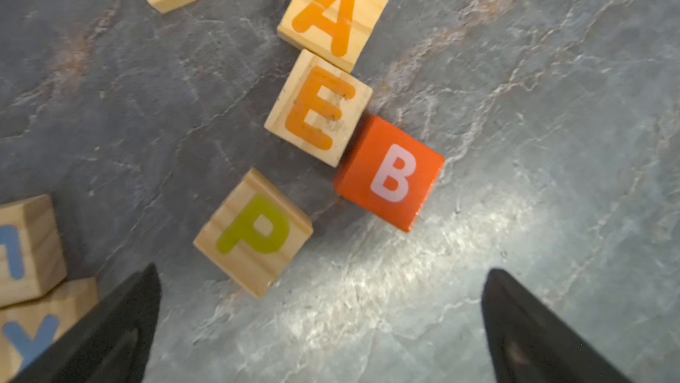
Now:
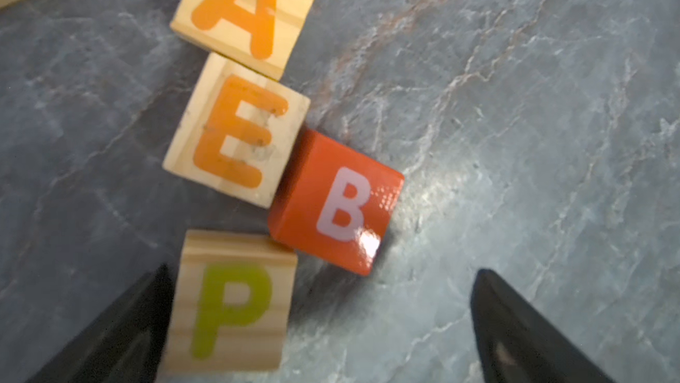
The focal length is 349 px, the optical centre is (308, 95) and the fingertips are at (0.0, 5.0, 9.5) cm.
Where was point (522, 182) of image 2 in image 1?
[560, 185]
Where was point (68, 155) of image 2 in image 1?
[200, 114]
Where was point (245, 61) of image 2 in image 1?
[327, 57]
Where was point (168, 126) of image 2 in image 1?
[267, 101]
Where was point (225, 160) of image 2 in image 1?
[307, 127]
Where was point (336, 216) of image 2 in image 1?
[386, 181]
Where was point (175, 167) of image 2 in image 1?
[272, 128]
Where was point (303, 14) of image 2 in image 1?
[371, 24]
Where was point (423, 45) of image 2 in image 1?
[471, 56]
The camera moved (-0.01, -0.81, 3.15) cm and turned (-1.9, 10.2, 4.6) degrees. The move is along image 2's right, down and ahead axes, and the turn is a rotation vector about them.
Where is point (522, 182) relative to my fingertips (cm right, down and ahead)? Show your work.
Match in image 1: (560, 185)
Lens distortion: small
With the camera's turn undone = (560, 185) rotated by (1.9, -10.2, -4.6) degrees = (479, 148)
Disparity in x = 479 − 522 = -43 px
Pixels from centre = 479 − 308 = 171 px
Depth = (focal length × move right − pixels from centre × move ahead) ÷ disparity = (349 × (-0.01) − 171 × 3.15) ÷ (-43) = (-3.49 − 538.65) ÷ (-43) = -542.14 ÷ (-43) = 12.6 cm
Right of the camera = (x − centre x) × depth ÷ focal length = (522 − 308) × 12.6 ÷ 349 = 7.7 cm
Down from the camera = (y − centre y) × depth ÷ focal length = (182 − 95) × 12.6 ÷ 349 = 3.1 cm
Offset = (right, down, depth) − fingertips = (7.7, 3.1, 12.6) − (0.0, 5.0, 9.5) = (7.7, -1.9, 3.1) cm
Between the fingers? no
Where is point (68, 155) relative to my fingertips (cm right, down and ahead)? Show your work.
Match in image 1: (200, 114)
Lens distortion: small
With the camera's turn undone = (200, 114) rotated by (1.9, -10.2, -4.6) degrees = (129, 115)
Disparity in x = 129 − 68 = 61 px
Pixels from centre = 129 − 308 = -179 px
Depth = (focal length × move right − pixels from centre × move ahead) ÷ disparity = (349 × (-0.01) − (-179) × 3.15) ÷ 61 = (-3.49 − (-563.85)) ÷ 61 = 560.36 ÷ 61 = 9.2 cm
Right of the camera = (x − centre x) × depth ÷ focal length = (68 − 308) × 9.2 ÷ 349 = -6.3 cm
Down from the camera = (y − centre y) × depth ÷ focal length = (155 − 95) × 9.2 ÷ 349 = 1.6 cm
Offset = (right, down, depth) − fingertips = (-6.3, 1.6, 9.2) − (0.0, 5.0, 9.5) = (-6.3, -3.4, -0.3) cm
Between the fingers? no
